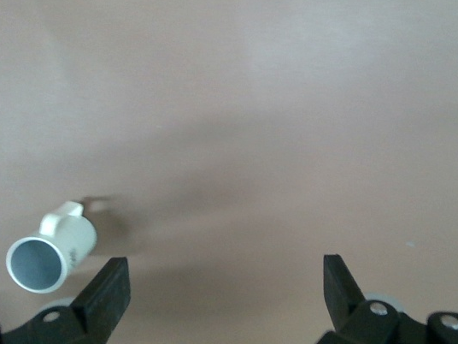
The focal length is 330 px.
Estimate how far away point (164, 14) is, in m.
0.476
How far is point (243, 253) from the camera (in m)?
0.542
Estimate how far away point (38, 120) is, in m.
0.513
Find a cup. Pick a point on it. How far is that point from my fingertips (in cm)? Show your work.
Where the fingertips would meet: at (228, 260), depth ≈ 16.4 cm
Cup: at (44, 258), depth ≈ 47.4 cm
Forward = object depth - fingertip depth = 47.4 - 16.4 = 31.0 cm
Right of the fingertips ≈ -28.7 cm
Down from the fingertips ≈ 11.1 cm
Total distance = √(forward² + right² + down²) = √(31.0² + (-28.7)² + 11.1²) = 43.7 cm
